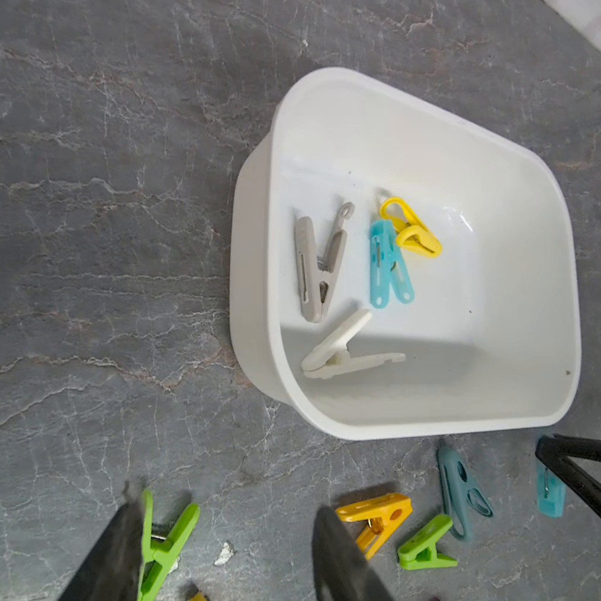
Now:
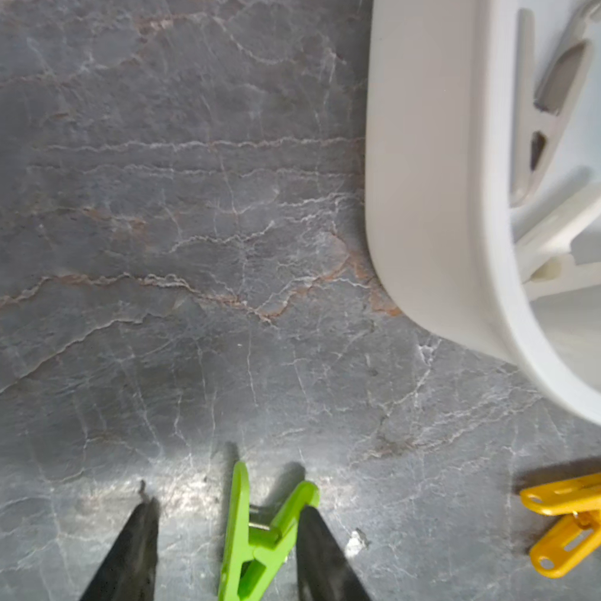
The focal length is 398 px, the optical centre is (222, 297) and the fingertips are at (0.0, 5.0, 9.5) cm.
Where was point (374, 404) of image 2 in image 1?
[238, 447]
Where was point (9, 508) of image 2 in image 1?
out of view
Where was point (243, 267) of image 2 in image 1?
[153, 354]
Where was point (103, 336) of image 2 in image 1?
[55, 398]
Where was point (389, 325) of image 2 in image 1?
[247, 393]
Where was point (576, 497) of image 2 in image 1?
[367, 508]
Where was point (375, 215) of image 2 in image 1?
[234, 325]
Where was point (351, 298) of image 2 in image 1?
[222, 375]
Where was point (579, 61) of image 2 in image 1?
[340, 242]
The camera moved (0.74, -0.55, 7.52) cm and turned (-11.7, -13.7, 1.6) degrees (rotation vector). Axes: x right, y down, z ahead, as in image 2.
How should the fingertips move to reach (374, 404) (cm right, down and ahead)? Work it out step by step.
Match in image 1: (238, 447)
Lens distortion: small, but non-square pixels can throw off triangulation
Estimated depth: about 14.4 cm
Right of the camera: about 5.5 cm
Down from the camera: about 3.6 cm
Offset = (right, down, depth) - fingertips = (5.5, 3.6, 14.4) - (0.0, 5.0, 9.5) = (5.5, -1.4, 4.9) cm
Between the fingers? no
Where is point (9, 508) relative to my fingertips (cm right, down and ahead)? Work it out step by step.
Match in image 1: out of view, so can't triangulate
Estimated depth: about 12.1 cm
Right of the camera: about -6.5 cm
Down from the camera: about 6.1 cm
Offset = (right, down, depth) - fingertips = (-6.5, 6.1, 12.1) - (0.0, 5.0, 9.5) = (-6.5, 1.1, 2.6) cm
Between the fingers? no
